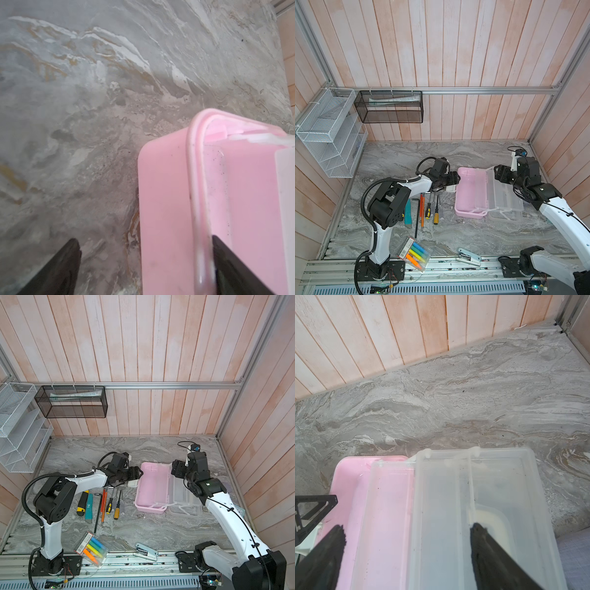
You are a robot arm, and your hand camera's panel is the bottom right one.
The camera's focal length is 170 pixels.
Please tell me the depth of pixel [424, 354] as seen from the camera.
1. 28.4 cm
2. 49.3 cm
2
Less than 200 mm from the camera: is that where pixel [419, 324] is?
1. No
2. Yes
1
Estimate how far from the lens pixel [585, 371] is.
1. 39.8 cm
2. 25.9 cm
1
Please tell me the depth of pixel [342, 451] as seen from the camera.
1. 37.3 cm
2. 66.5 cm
1
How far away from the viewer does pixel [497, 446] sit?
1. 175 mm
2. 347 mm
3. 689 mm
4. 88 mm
2
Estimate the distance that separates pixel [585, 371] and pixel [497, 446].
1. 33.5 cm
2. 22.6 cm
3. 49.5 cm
2
